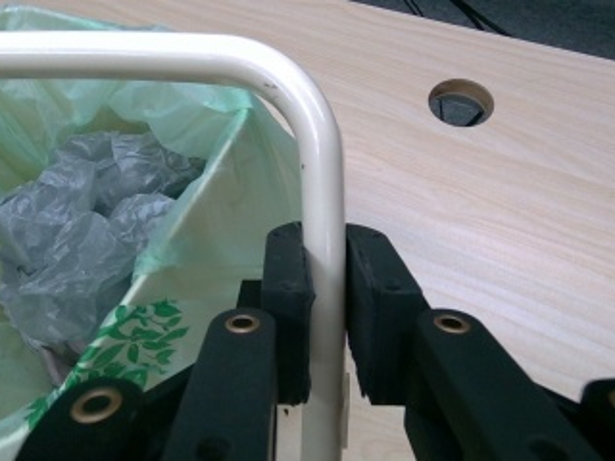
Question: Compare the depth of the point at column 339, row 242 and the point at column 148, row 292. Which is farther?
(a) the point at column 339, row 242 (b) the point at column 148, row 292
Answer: (b)

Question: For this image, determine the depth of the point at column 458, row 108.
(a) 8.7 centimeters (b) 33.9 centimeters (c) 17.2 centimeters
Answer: (b)

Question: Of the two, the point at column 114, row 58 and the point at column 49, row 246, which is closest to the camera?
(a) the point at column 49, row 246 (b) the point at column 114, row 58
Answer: (b)

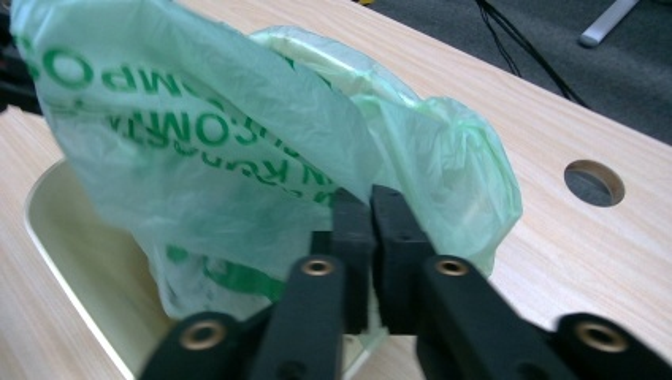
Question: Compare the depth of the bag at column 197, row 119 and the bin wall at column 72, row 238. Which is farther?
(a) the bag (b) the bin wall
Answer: (b)

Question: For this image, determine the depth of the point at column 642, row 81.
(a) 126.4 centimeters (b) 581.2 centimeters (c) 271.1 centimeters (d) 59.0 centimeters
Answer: (a)

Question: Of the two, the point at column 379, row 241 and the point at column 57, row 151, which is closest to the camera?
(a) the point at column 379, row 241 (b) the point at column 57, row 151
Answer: (a)

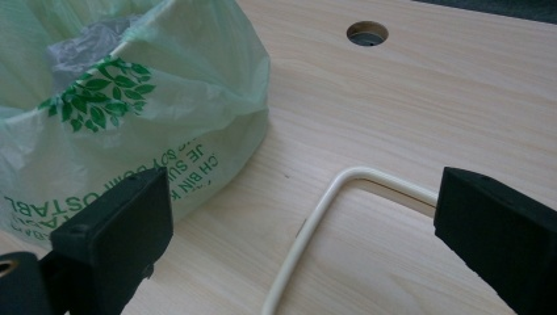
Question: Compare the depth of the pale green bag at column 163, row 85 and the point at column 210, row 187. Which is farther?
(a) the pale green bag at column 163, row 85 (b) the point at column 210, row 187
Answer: (b)

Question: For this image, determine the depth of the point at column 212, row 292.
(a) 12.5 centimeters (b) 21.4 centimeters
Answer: (b)

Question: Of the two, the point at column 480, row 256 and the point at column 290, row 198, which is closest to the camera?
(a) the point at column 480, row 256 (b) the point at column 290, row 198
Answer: (a)

